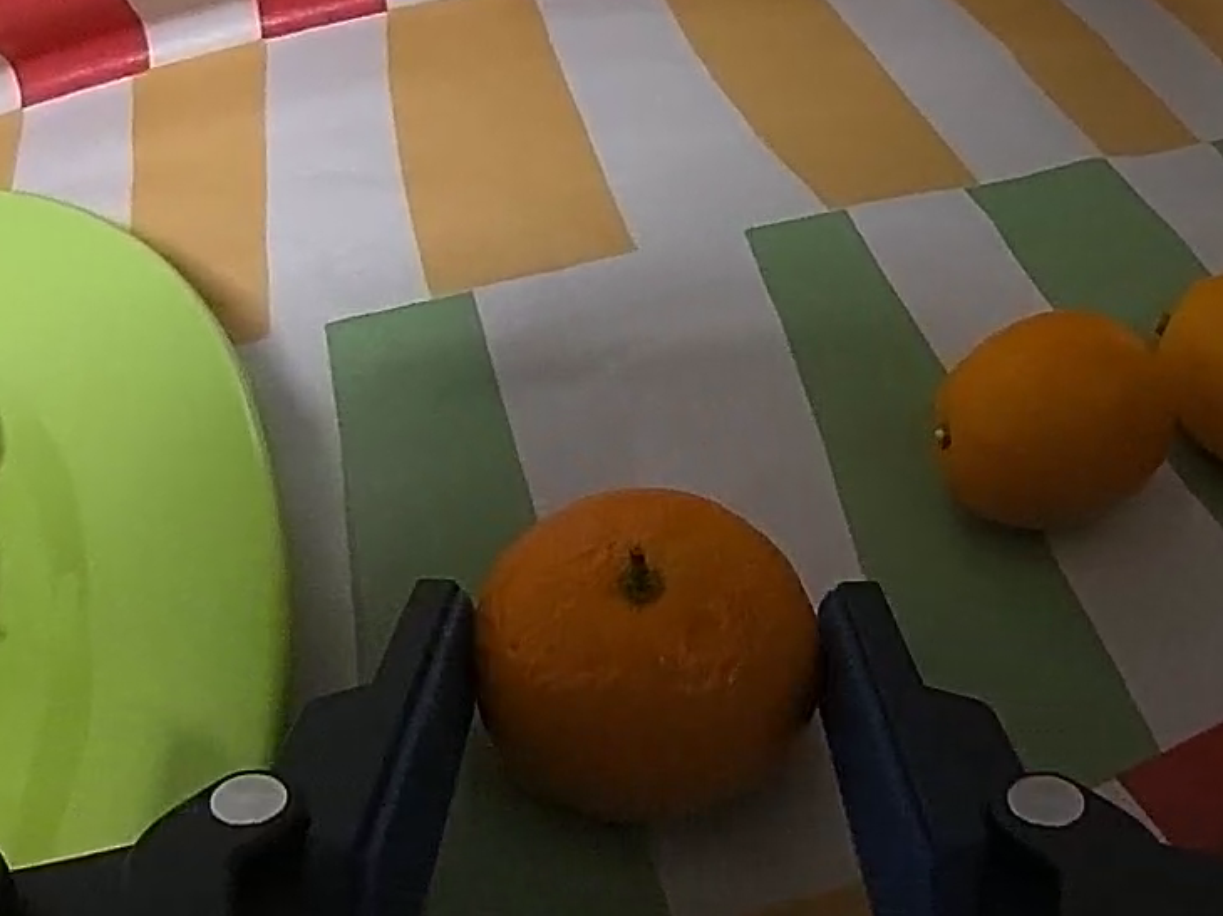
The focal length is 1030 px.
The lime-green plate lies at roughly 0.145 m from the camera.
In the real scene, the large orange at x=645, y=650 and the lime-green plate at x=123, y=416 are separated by 0.094 m, point to point.
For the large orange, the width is 0.037 m.
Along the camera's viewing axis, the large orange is 0.101 m out.
